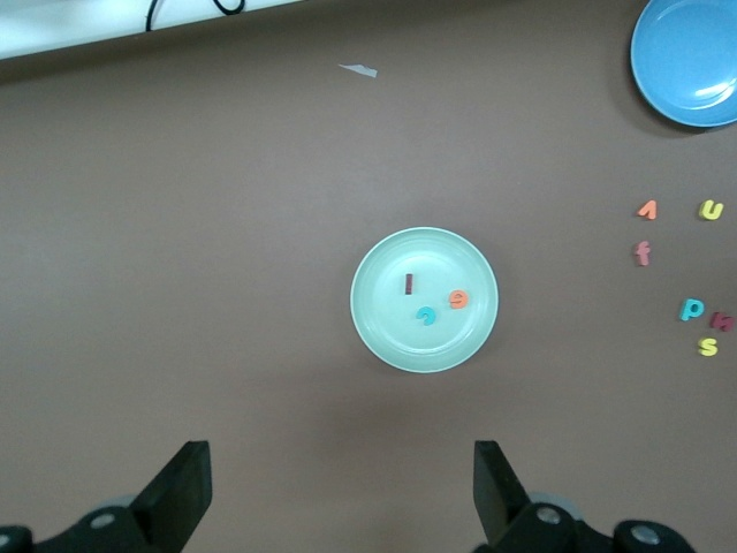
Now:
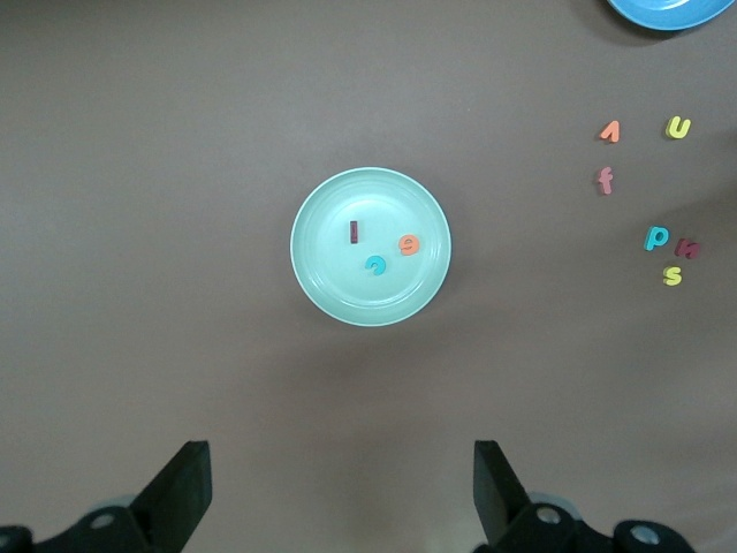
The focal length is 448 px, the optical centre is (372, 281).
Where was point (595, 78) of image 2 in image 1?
[634, 163]
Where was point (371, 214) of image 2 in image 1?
[425, 269]
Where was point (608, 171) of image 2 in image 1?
[645, 244]
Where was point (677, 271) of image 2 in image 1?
[713, 342]
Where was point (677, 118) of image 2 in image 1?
[710, 201]
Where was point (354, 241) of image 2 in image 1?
[408, 292]
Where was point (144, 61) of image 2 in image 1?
[240, 125]
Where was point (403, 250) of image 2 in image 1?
[452, 304]
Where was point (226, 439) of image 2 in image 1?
[269, 472]
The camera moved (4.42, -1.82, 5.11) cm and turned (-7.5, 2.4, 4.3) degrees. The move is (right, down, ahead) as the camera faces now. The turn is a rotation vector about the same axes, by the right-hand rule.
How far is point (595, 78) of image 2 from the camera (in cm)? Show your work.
Same point in image 1: (634, 163)
Lens distortion: small
Corrected for the turn = (634, 163) rotated by (7.5, -2.4, -4.3) degrees = (609, 82)
Disparity in x = 609 - 595 = 14 px
Pixels from centre = 609 - 372 = 237 px
Depth = (focal length * move right - pixels from centre * move ahead) / disparity = (448 * 4.42 - 237 * 5.11) / 14 = (1980.16 - 1211.07) / 14 = 769.09 / 14 = 54.9 cm
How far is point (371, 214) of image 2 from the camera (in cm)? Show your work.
Same point in image 1: (425, 269)
Lens distortion: small
Corrected for the turn = (425, 269) rotated by (7.5, -2.4, -4.3) degrees = (403, 207)
Disparity in x = 403 - 371 = 32 px
Pixels from centre = 403 - 372 = 31 px
Depth = (focal length * move right - pixels from centre * move ahead) / disparity = (448 * 4.42 - 31 * 5.11) / 32 = (1980.16 - 158.41) / 32 = 1821.75 / 32 = 56.9 cm
